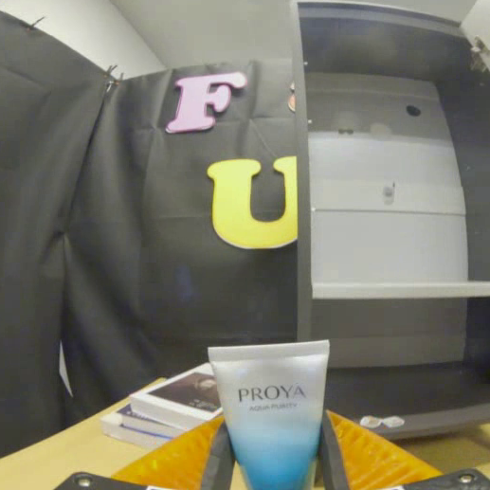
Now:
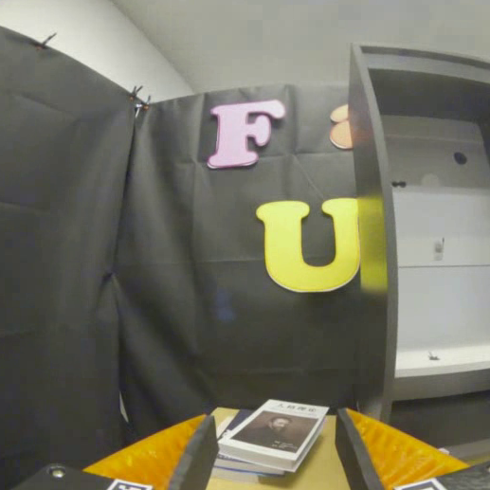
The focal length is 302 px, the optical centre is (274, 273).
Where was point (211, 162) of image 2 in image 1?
[170, 127]
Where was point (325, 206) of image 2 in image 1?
[277, 163]
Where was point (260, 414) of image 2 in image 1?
[189, 374]
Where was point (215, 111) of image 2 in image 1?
[180, 83]
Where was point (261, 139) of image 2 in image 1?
[219, 106]
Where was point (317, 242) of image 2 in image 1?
[267, 198]
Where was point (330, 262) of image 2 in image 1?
[279, 217]
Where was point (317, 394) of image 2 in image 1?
hidden
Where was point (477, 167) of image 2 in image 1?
[432, 119]
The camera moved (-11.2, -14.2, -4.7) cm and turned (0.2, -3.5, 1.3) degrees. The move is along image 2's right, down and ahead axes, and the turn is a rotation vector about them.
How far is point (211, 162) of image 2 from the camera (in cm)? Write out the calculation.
Match in image 1: (170, 127)
Lens distortion: too large to triangulate
Estimated depth: about 102.8 cm
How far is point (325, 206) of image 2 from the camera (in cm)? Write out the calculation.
Match in image 1: (277, 163)
Lens distortion: too large to triangulate
Estimated depth: about 92.8 cm
